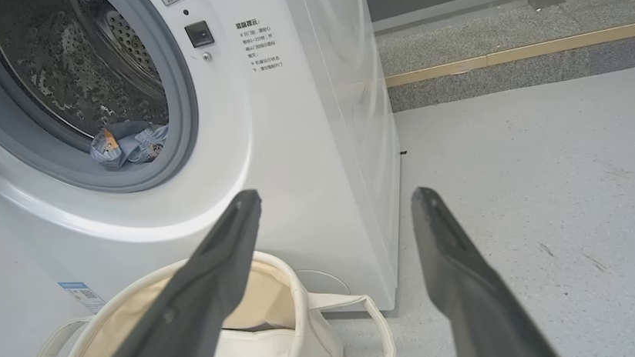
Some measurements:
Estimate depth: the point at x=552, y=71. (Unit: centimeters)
about 101.0 cm
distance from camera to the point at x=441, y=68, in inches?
about 42.2 in
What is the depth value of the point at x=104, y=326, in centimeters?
about 54.6 cm
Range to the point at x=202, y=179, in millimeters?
about 530 mm
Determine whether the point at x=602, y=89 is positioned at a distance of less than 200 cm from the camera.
yes
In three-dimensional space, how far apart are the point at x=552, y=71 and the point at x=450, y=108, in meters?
about 0.289 m
